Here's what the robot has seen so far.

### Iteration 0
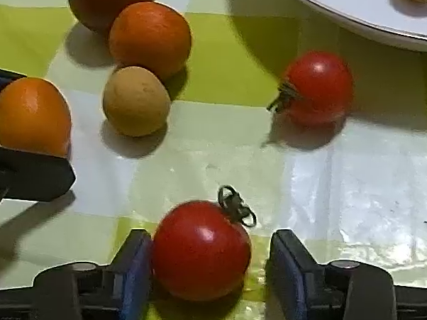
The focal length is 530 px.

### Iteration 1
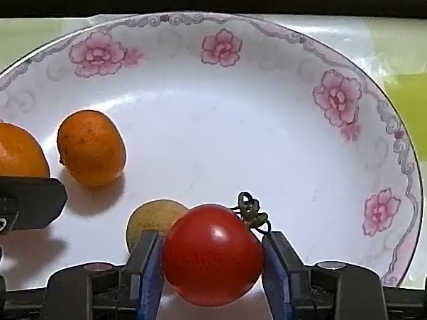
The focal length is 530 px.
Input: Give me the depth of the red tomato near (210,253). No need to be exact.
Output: 0.13 meters
